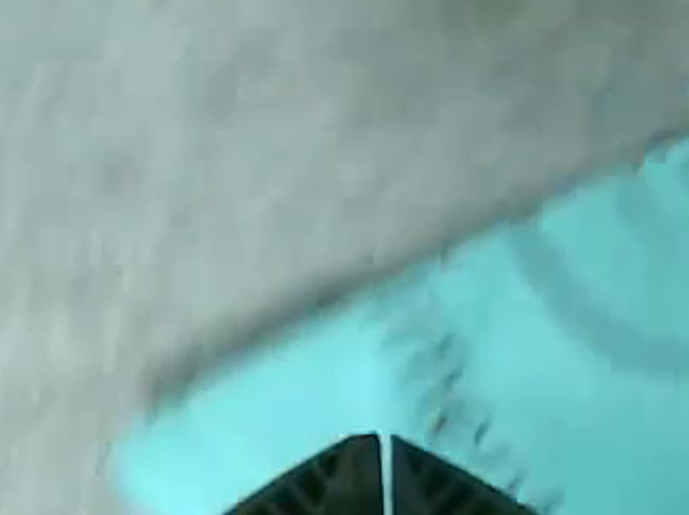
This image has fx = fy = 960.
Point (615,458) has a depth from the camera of 8 inches.
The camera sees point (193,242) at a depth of 8 inches.
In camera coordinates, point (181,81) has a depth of 8 inches.
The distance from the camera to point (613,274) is 8 inches.
